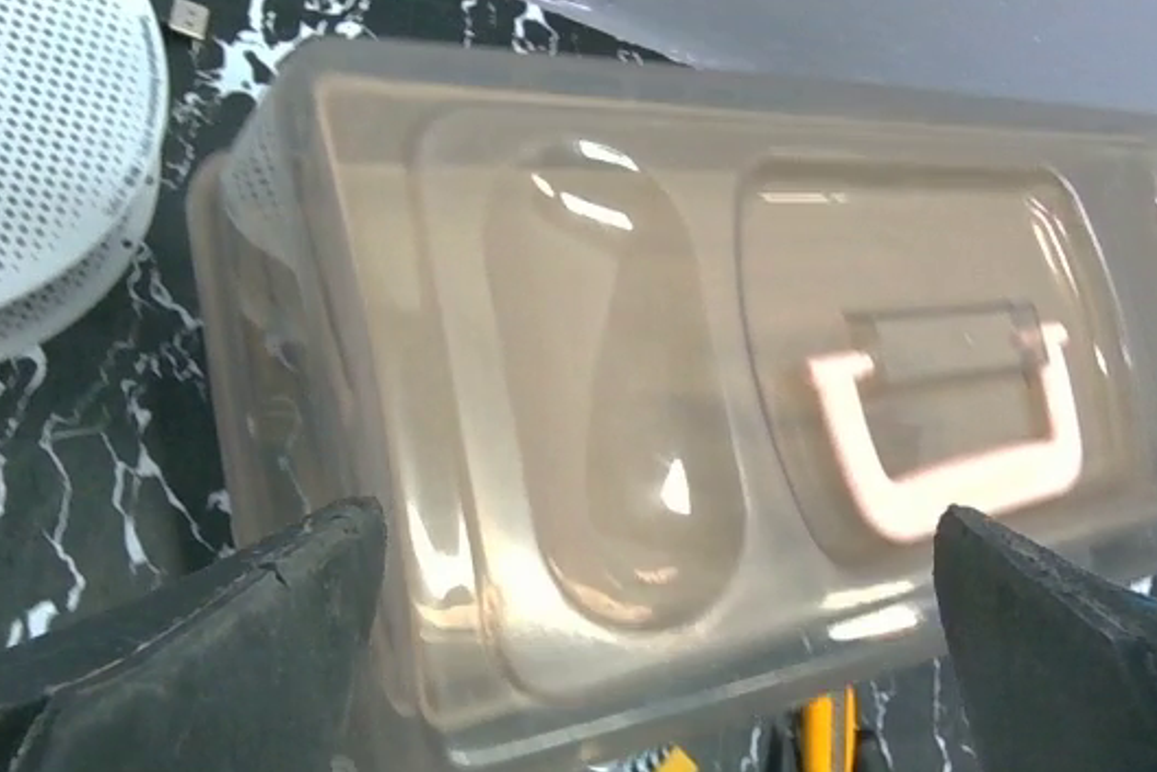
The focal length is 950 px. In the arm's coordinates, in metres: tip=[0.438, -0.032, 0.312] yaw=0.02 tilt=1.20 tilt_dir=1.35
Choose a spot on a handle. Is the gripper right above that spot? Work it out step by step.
Handle: pixel (1004, 477)
Where the gripper would land: (468, 566)
Gap right in the picture ~ 0.178 m
Gap up in the picture ~ 0.036 m
Picture right, in the arm's axes = (cos(yaw), sin(yaw)) = (cos(0.02), sin(0.02)) = (1.000, 0.020)
Picture up, in the arm's axes = (-sin(yaw), cos(yaw)) = (-0.020, 1.000)
Move = gap right * picture right + gap up * picture up = 0.178 * (1.000, 0.020) + 0.036 * (-0.020, 1.000) = (0.177, 0.040) m
New position = tip + move = (0.438, -0.032) + (0.177, 0.040) = (0.615, 0.008) m
Length of the move = sqrt(0.177**2 + 0.040**2) = 0.181 m
Lined up (within 0.02 m)? 0.181 >= 0.02, so no
